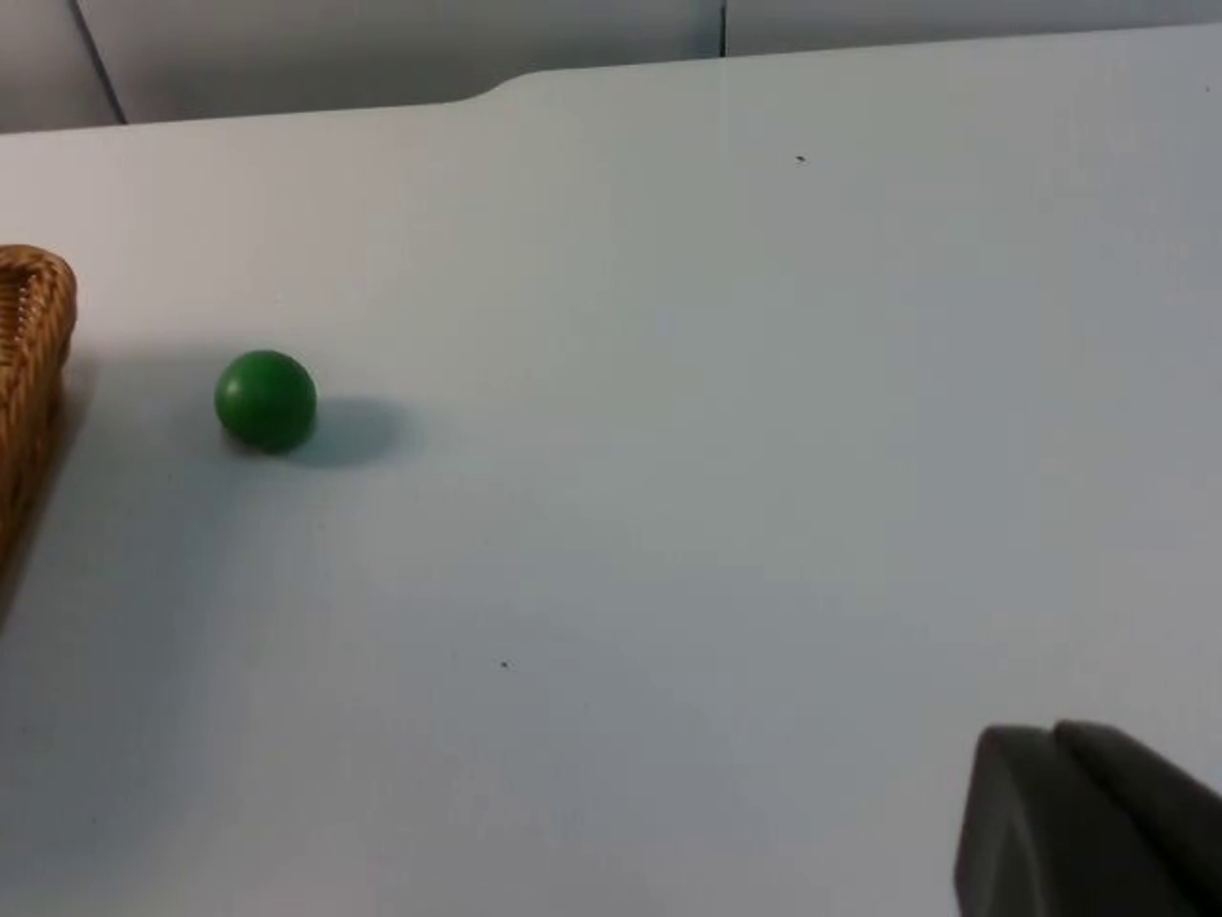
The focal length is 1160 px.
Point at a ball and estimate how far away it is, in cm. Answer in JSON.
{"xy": [264, 400], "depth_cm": 50.3}
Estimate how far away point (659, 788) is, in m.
0.404
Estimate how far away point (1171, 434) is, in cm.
50.4
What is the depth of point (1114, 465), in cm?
49.4
